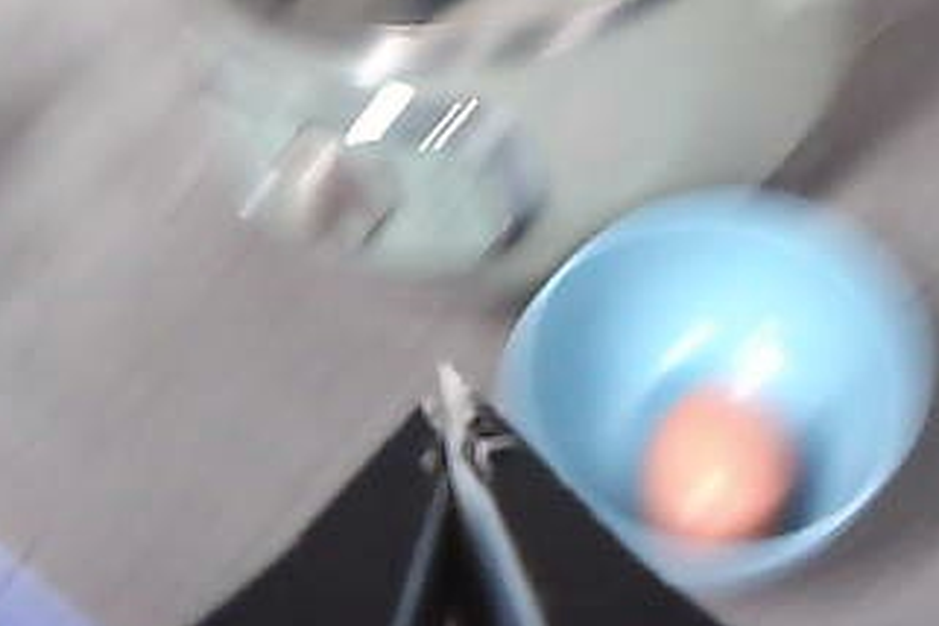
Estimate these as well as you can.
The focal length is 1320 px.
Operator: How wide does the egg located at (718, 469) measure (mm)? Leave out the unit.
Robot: 44
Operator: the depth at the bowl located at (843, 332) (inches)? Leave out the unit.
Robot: 16.5
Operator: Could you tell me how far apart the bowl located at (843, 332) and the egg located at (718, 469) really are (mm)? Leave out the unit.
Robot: 65
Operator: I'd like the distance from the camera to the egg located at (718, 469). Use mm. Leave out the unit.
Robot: 393
